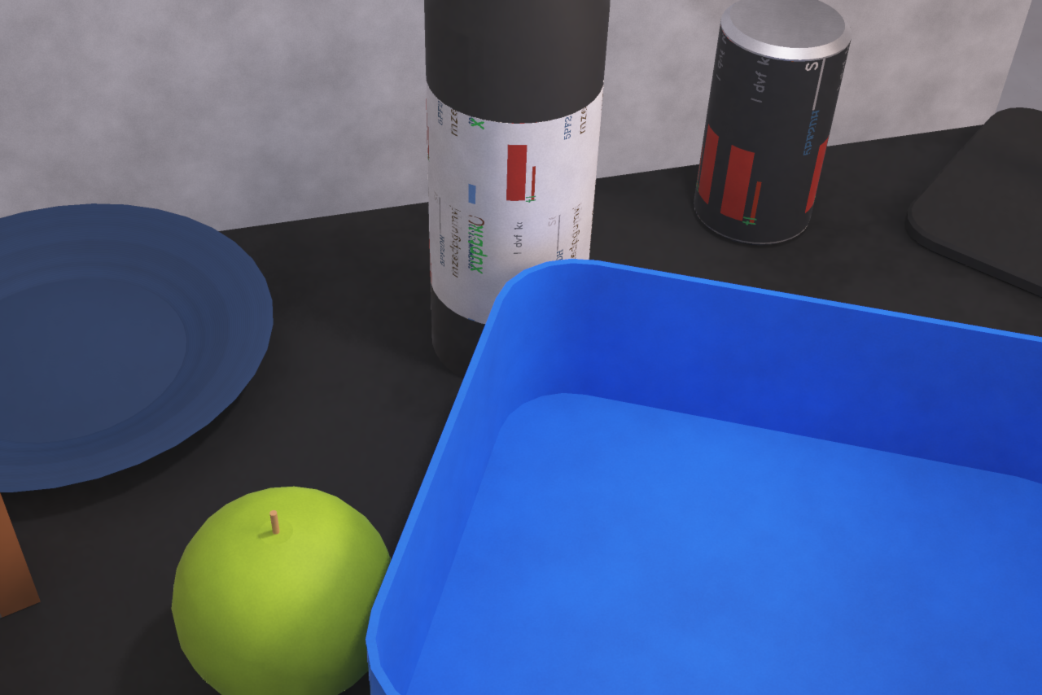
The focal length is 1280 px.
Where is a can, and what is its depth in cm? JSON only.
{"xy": [769, 117], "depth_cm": 64.9}
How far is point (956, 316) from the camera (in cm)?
66.8
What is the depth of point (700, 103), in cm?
101.5
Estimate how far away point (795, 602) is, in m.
0.527
